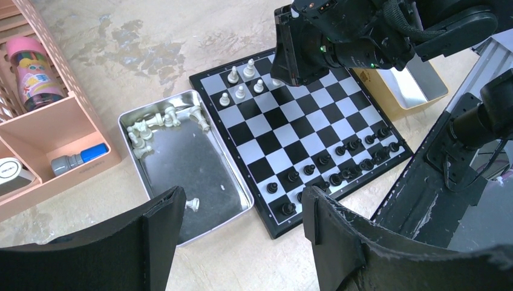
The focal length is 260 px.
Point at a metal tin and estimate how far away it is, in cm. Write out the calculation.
Location: (187, 162)
Opposite edges: (151, 103), (216, 228)
Apparent size = √((216 − 151)² + (228 − 103)²) = 141 px
Actual size ≈ 19.5 cm
Distance from the camera = focal length × actual size / apparent size = 260 × 19.5 / 141 = 36.0 cm
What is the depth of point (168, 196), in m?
0.121
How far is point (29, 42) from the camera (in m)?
0.367
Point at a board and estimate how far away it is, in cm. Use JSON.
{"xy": [285, 127], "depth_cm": 41.6}
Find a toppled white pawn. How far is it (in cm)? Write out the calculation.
Location: (195, 111)
Opposite edges: (192, 107), (204, 131)
Apparent size = √((204 − 192)² + (131 − 107)²) = 27 px
Actual size ≈ 4.0 cm
Distance from the camera = focal length × actual size / apparent size = 260 × 4.0 / 27 = 38.5 cm
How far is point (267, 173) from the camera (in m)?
0.384
